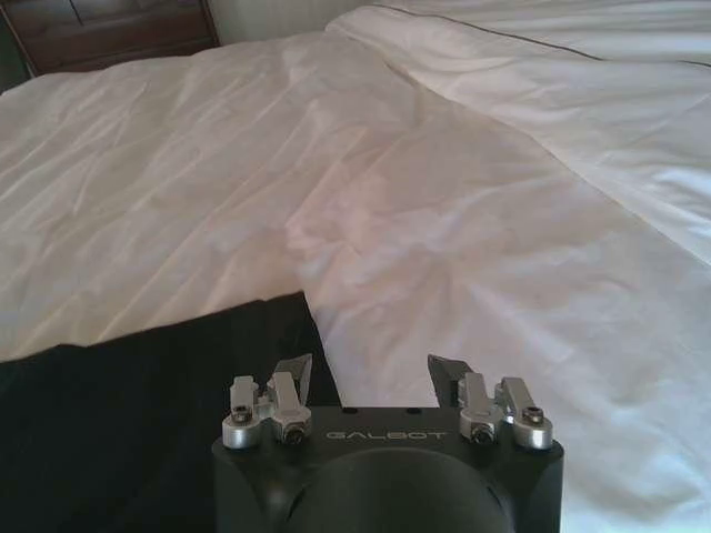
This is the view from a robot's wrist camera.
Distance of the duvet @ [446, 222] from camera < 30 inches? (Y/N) Y.
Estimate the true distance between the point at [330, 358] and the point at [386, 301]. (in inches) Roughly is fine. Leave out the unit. 3
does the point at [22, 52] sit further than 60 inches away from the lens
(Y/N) Y.
